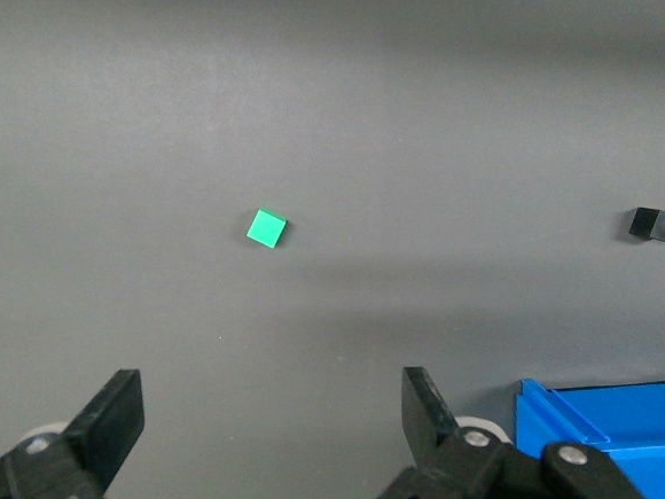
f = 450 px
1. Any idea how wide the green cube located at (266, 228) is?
Maybe 4.3 centimetres.
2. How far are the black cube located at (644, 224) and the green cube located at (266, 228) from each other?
~47.9 centimetres
